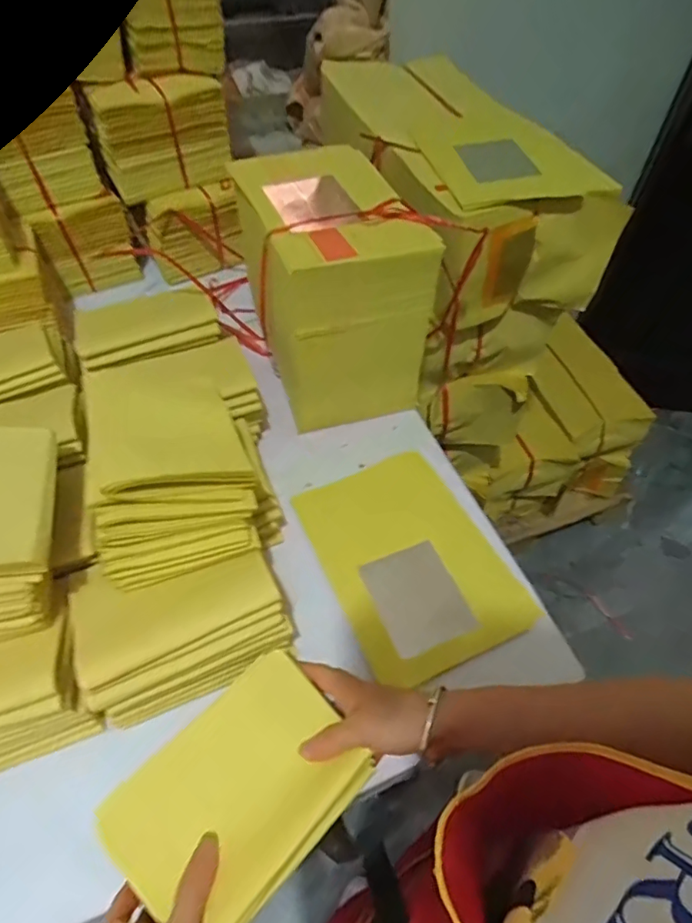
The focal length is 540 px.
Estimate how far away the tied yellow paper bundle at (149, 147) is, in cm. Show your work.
Endpoints: (100, 148), (227, 124)
Real span ≈ 18.0 cm
Apparent span = √((227 − 100)² + (148 − 124)²) = 129 px
Distance from the camera = focal length × real span ÷ apparent span = 540 × 18.0 ÷ 129 = 75.3 cm
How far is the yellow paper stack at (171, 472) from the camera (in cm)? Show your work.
Endpoints: (132, 364), (199, 569)
Real span ≈ 19.2 cm
Apparent span = √((199 − 132)² + (569 − 364)²) = 216 px
Distance from the camera = focal length × real span ÷ apparent span = 540 × 19.2 ÷ 216 = 48.0 cm
